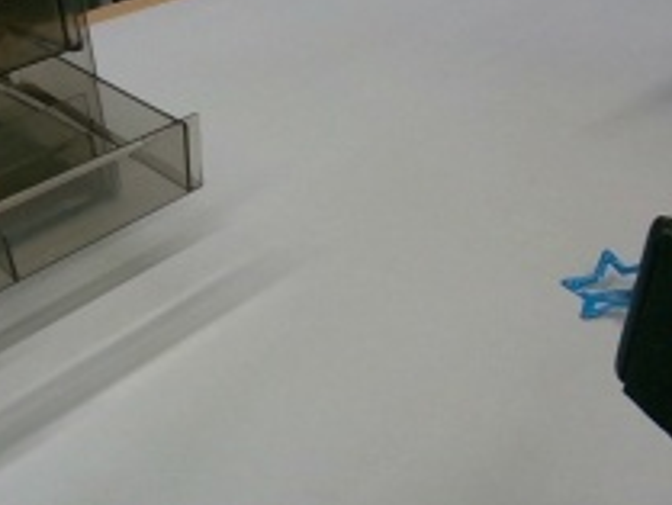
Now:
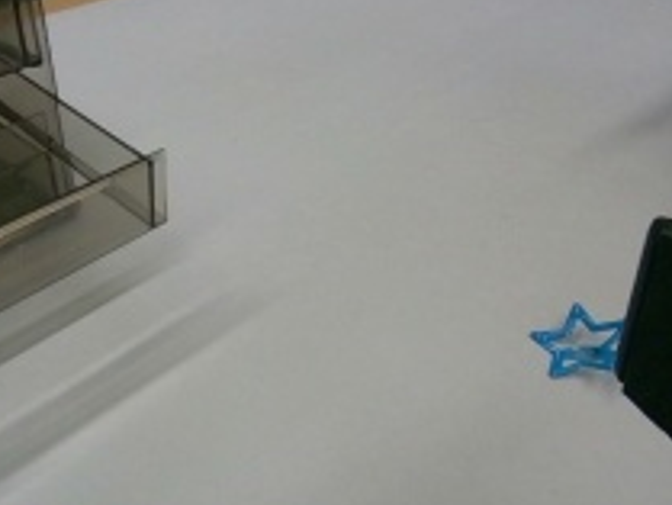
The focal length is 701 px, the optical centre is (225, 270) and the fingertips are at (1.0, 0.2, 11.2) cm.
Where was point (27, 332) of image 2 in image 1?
[74, 295]
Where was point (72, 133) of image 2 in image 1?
[110, 106]
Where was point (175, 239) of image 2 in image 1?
[213, 209]
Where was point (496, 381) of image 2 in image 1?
[527, 323]
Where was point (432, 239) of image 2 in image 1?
[461, 201]
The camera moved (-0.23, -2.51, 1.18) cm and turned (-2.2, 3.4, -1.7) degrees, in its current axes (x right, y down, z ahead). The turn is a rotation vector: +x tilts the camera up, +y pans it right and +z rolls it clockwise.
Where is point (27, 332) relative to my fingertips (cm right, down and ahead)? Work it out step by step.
In image 1: (74, 295)
Lens distortion: small
With the camera's turn undone = (74, 295) rotated by (2.2, -3.4, 1.7) degrees = (30, 263)
Shift in y = 263 - 332 = -69 px
Pixels from centre = 263 - 270 = -7 px
Depth = (focal length * move down - pixels from centre * move ahead) / shift = (701 * (-2.51) - (-7) * 1.18) / (-69) = (-1759.51 - (-8.26)) / (-69) = -1751.25 / (-69) = 25.4 cm
Right of the camera = (x - centre x) * depth / focal length = (27 - 225) * 25.4 / 701 = -7.2 cm
Down from the camera = (y - centre y) * depth / focal length = (332 - 270) * 25.4 / 701 = 2.2 cm
Offset = (right, down, depth) - fingertips = (-7.2, 2.2, 25.4) - (1.0, 0.2, 11.2) = (-8.2, 2.0, 14.2) cm
Would closing now pinch that exact spot? no
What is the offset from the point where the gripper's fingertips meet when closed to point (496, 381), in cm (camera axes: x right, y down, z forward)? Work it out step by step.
In image 1: (527, 323)
Lens distortion: small
With the camera's turn undone = (527, 323) rotated by (2.2, -3.4, 1.7) degrees = (477, 303)
Shift in y = 303 - 381 = -78 px
Pixels from centre = 303 - 270 = 33 px
Depth = (focal length * move down - pixels from centre * move ahead) / shift = (701 * (-2.51) - 33 * 1.18) / (-78) = (-1759.51 - 38.94) / (-78) = -1798.45 / (-78) = 23.1 cm
Right of the camera = (x - centre x) * depth / focal length = (496 - 225) * 23.1 / 701 = 8.9 cm
Down from the camera = (y - centre y) * depth / focal length = (381 - 270) * 23.1 / 701 = 3.7 cm
Offset = (right, down, depth) - fingertips = (8.9, 3.7, 23.1) - (1.0, 0.2, 11.2) = (7.9, 3.5, 11.9) cm
Would closing now pinch that exact spot? no
